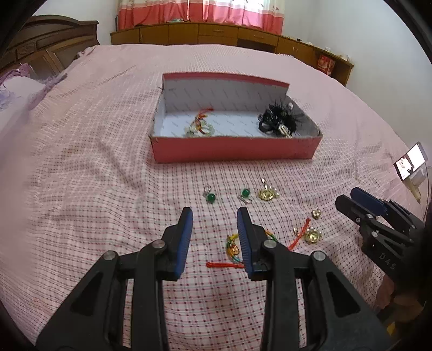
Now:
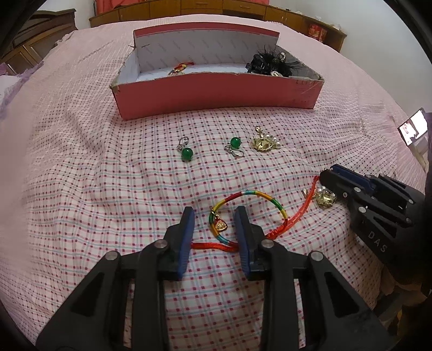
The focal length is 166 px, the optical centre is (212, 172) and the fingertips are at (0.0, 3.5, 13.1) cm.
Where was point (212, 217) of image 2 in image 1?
[228, 244]
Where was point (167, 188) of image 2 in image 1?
[194, 221]
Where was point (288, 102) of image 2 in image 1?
[290, 155]
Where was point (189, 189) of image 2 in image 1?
[211, 222]
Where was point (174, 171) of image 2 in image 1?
[200, 210]
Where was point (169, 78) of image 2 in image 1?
[198, 138]
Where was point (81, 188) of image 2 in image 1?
[124, 218]
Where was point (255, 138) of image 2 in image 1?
[260, 189]
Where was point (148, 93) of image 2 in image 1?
[181, 147]
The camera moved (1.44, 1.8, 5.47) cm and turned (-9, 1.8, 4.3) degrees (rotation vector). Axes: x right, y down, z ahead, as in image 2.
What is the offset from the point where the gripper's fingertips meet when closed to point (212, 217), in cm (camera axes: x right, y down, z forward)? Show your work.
In image 1: (228, 244)
Lens distortion: too large to triangulate
Estimated depth ~ 10.7 cm
Right of the camera = (x - centre x) * depth / focal length = (212 - 212) * 10.7 / 166 = 0.0 cm
Down from the camera = (y - centre y) * depth / focal length = (217 - 172) * 10.7 / 166 = 2.9 cm
Offset = (right, down, depth) - fingertips = (0.0, 2.9, 10.7) - (0.0, 3.5, 13.1) = (0.0, -0.6, -2.4) cm
Between the fingers? maybe
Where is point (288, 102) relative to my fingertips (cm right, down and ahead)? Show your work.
In image 1: (290, 155)
Lens distortion: too large to triangulate
Estimated depth ~ 19.1 cm
Right of the camera ~ 10.1 cm
Down from the camera ~ -9.4 cm
Offset = (right, down, depth) - fingertips = (10.1, -9.4, 19.1) - (0.0, 3.5, 13.1) = (10.1, -12.9, 6.0) cm
Between the fingers? no
